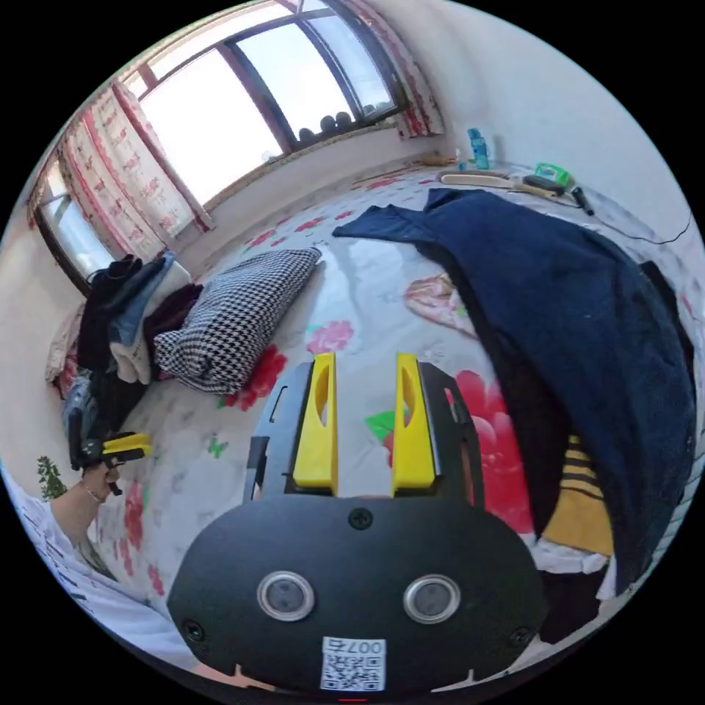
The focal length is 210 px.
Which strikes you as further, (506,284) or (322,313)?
(322,313)

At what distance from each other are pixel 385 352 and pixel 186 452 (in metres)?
0.395

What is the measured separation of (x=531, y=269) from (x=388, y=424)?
262 mm

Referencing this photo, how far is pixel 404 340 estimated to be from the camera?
26.6 cm

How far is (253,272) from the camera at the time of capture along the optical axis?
0.369 m

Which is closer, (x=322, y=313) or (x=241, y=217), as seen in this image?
(x=322, y=313)

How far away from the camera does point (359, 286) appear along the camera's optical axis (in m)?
0.366

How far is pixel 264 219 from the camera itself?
45.19 inches

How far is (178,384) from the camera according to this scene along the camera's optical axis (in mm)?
425

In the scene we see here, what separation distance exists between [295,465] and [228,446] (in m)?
0.276

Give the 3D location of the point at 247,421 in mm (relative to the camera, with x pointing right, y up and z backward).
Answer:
(-161, -92, -277)

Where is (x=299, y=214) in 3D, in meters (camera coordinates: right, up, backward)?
(-0.312, 0.817, -0.977)

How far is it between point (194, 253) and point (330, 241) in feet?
4.385

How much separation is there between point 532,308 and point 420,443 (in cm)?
22.5

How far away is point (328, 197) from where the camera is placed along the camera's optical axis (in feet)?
3.382

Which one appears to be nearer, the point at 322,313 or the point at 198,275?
the point at 322,313

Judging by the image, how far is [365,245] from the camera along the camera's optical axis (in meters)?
0.458

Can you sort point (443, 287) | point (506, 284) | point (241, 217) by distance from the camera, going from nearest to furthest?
1. point (506, 284)
2. point (443, 287)
3. point (241, 217)

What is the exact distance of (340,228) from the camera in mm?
579

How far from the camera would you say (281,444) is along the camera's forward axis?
0.070 metres

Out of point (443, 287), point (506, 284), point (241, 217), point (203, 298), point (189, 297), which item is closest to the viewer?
point (506, 284)

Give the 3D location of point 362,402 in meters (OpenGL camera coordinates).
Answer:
(0.009, -0.050, -0.236)

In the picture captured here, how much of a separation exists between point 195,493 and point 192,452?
0.076m
